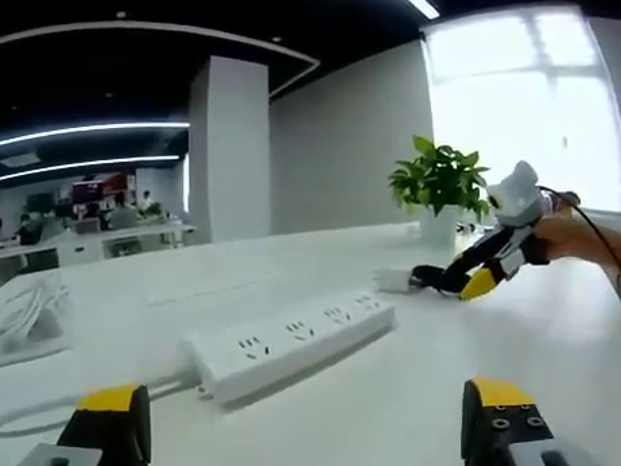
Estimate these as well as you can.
In camera coordinates, the spot at pixel <431, 82> has a depth of 2.2 m.
Between the spot at pixel <57, 232> and the spot at pixel <433, 148>, the nearer to the camera turns out to be the spot at pixel <433, 148>.
In camera coordinates, the spot at pixel <267, 309> has a depth of 0.3 m.
Weighing the spot at pixel <228, 450> against the spot at pixel <272, 143> for camera distance, the nearer is the spot at pixel <228, 450>.
Measured from the camera, the spot at pixel <181, 173> is 5.0 m away.
